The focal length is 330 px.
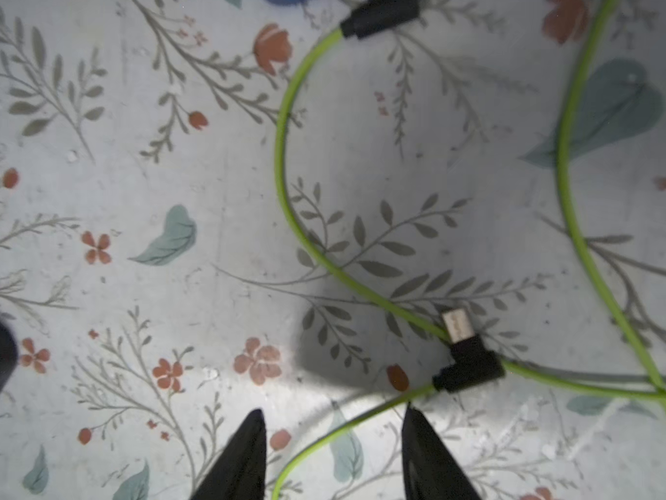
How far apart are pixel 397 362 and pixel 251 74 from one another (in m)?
0.095

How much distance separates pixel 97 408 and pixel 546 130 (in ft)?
0.586

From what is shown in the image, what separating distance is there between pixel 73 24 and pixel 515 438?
0.186 metres

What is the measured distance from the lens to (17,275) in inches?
4.92

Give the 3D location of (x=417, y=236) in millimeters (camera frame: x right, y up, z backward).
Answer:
(25, 4, -98)

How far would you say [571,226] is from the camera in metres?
0.090

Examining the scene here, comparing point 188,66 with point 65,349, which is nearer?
point 188,66

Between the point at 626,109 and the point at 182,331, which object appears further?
the point at 182,331

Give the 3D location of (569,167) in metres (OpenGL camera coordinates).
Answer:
(0.064, 0.021, -0.088)

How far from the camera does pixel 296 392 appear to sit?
11.5 centimetres

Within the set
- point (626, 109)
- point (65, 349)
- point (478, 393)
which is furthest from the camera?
point (65, 349)

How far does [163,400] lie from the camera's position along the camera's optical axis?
12.5 cm

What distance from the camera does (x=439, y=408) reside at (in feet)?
0.353

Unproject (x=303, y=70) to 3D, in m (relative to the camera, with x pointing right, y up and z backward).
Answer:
(-0.008, 0.047, -0.091)

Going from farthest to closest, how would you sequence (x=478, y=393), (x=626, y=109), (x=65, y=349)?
(x=65, y=349)
(x=478, y=393)
(x=626, y=109)

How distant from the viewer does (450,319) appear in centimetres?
10.1

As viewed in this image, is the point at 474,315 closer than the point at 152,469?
Yes

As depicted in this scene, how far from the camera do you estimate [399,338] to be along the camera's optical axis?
0.105m

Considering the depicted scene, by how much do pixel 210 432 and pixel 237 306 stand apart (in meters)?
0.049

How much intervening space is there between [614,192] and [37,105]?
0.587 feet

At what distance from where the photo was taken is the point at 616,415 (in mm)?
98

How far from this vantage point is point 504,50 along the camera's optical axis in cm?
8.5
